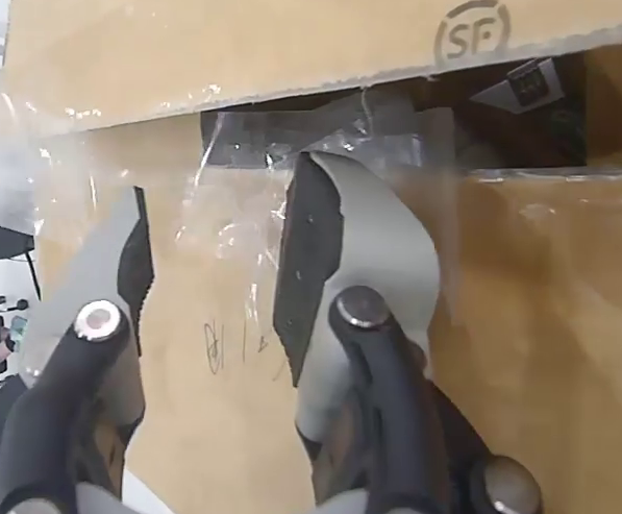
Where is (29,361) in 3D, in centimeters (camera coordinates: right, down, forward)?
(-4.5, 1.7, 7.6)

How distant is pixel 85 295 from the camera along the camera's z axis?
87mm

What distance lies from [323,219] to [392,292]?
2.0 centimetres

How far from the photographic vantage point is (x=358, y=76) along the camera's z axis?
0.08m

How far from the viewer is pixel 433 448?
71mm

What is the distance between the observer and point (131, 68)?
0.406ft

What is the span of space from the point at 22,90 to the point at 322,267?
165 mm

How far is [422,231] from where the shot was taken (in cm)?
9.6

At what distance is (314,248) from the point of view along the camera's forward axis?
10.1cm

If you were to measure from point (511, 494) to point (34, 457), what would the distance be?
0.06 metres

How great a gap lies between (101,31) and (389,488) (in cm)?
13.9

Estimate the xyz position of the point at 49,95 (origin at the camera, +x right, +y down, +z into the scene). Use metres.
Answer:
(-0.096, -0.058, 0.165)

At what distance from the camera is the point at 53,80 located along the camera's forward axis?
0.16 metres

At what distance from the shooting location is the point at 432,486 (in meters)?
0.07

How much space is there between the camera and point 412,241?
3.72 inches

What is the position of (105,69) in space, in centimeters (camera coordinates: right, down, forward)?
(-6.0, -5.5, 13.4)
